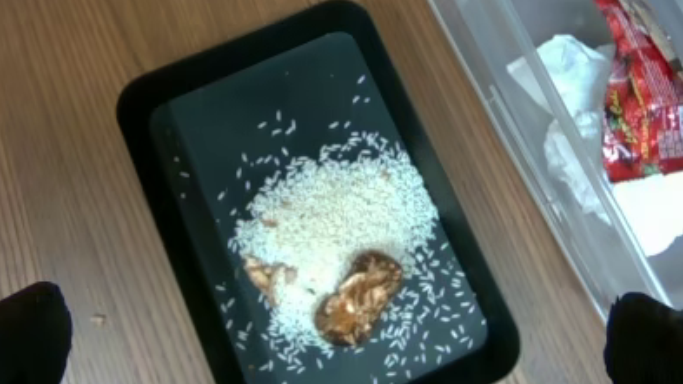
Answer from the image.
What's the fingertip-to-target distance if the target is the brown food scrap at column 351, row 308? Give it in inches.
Approximately 11.8 inches.
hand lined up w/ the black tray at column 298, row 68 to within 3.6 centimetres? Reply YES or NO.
NO
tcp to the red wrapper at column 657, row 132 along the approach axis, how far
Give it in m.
About 0.248 metres, forward only.
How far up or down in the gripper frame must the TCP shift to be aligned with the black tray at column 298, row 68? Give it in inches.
For the arm to point straight at the black tray at column 298, row 68, its up/down shift in the end effector's frame is 3.2 inches down.
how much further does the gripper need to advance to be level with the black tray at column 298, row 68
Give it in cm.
32.5 centimetres ahead.
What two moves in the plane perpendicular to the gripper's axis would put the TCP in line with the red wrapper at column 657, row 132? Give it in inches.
Aligning the claw with the red wrapper at column 657, row 132 in the end effector's frame takes 8.0 inches to the right and 3.7 inches down.
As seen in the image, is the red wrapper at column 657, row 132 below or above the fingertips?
In the image, the red wrapper at column 657, row 132 is above the fingertips.
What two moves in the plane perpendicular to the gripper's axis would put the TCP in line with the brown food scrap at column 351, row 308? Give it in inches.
It's 0.3 inches to the right and 8.3 inches down in the gripper's frame.
